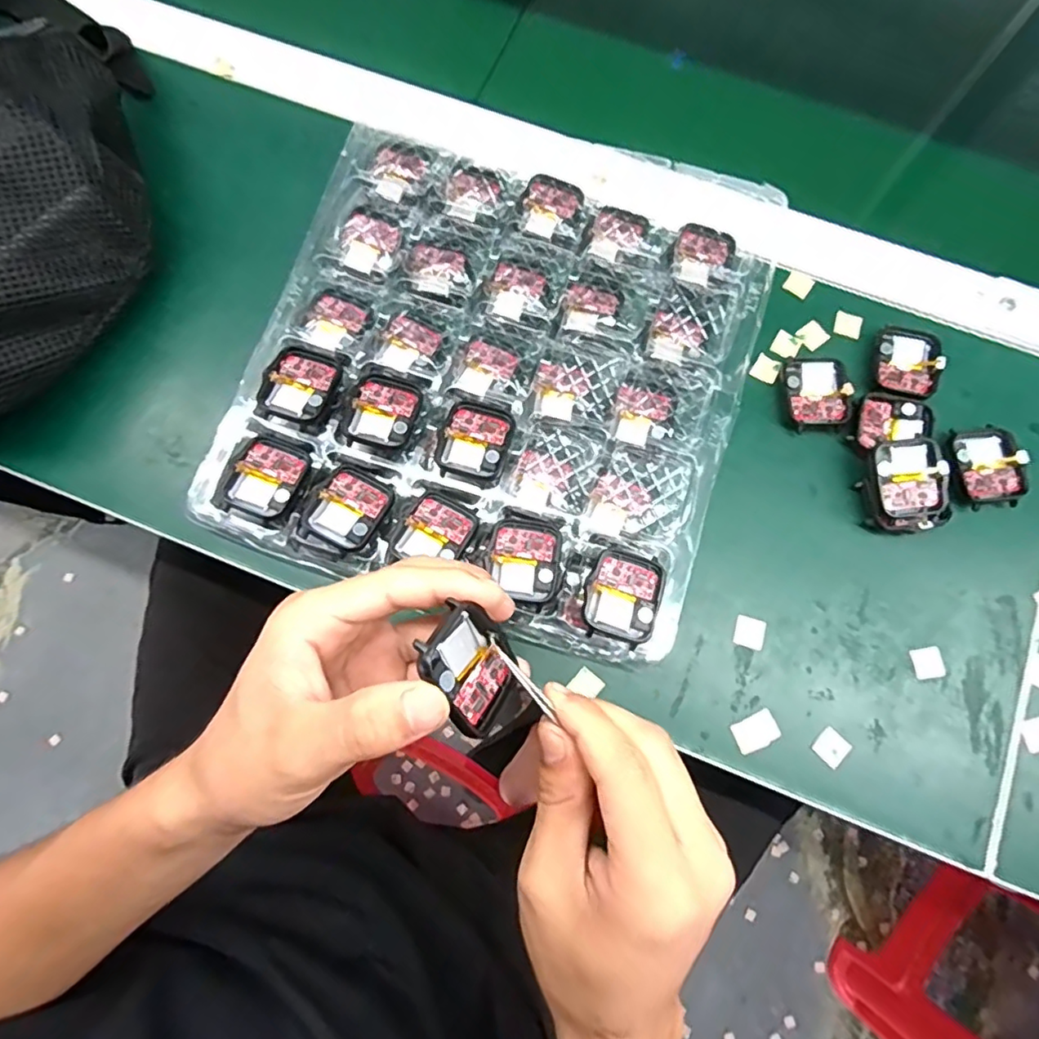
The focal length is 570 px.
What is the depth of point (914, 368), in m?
0.338
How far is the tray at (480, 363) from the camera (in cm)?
33.8
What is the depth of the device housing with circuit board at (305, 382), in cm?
32.2
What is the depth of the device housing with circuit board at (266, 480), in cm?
31.0
